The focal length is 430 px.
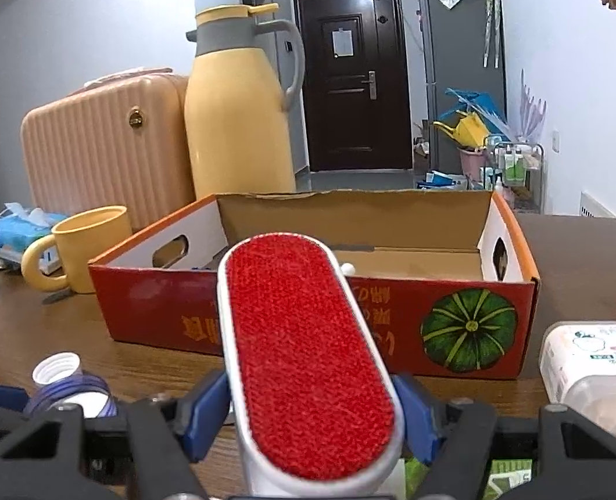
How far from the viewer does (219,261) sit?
0.498 metres

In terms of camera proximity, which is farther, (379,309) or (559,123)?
(559,123)

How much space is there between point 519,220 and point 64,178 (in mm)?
686

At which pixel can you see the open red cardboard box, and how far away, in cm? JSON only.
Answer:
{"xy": [171, 306], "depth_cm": 30.6}

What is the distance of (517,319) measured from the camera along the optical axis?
232 millimetres

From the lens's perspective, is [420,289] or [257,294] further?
[420,289]

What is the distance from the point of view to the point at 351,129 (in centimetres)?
471.1

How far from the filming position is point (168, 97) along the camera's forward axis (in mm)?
547

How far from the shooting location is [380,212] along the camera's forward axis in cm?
47.1

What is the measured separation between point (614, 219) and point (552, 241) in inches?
6.86

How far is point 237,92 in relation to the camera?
51.8 centimetres

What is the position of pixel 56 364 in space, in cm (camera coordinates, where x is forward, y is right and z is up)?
(28.8, -19.7, -8.7)

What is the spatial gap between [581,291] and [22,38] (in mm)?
4250

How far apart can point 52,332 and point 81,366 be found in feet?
0.305

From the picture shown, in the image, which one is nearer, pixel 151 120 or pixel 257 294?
pixel 257 294

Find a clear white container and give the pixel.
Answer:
[607,381]

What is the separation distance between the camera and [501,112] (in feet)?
8.762

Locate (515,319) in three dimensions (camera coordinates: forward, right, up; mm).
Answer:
(233, 123, -40)

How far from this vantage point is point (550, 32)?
1.494 metres
